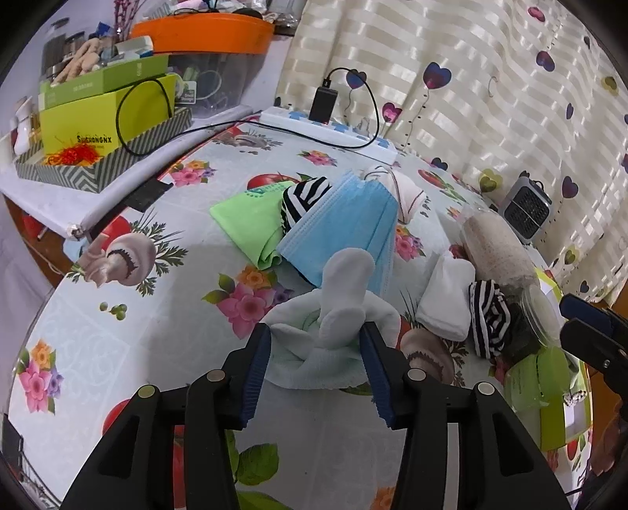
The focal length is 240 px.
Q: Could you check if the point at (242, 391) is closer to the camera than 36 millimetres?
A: no
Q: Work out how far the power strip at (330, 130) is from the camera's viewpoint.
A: 37.1 centimetres
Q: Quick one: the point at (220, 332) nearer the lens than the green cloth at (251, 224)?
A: yes
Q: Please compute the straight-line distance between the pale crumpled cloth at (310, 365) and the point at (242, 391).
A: 5.0 centimetres
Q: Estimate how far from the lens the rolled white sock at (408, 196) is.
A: 24.0 centimetres
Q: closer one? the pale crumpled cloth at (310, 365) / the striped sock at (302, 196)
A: the pale crumpled cloth
